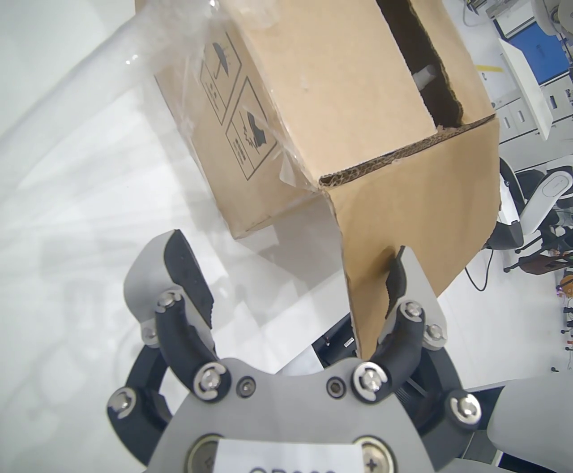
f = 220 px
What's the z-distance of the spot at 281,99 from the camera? 4 inches
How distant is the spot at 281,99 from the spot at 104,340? 9 inches
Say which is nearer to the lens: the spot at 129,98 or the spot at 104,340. the spot at 104,340
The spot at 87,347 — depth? 6 inches
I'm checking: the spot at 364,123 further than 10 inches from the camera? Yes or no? no
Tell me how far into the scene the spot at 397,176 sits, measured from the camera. 5 inches
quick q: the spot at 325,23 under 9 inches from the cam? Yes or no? yes
